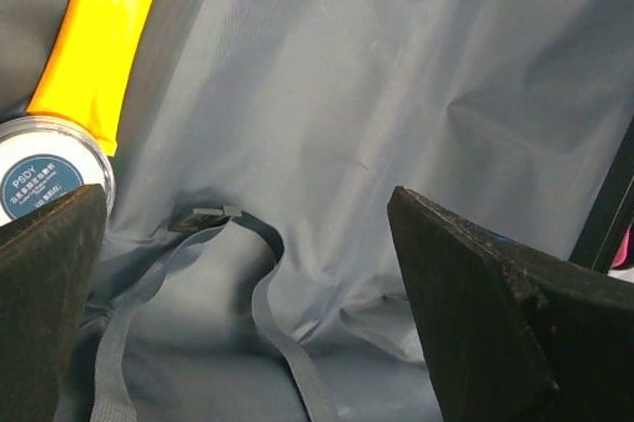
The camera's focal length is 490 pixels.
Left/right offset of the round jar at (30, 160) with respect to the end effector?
Left by 3.7 in
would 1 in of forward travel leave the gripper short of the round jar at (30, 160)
Yes
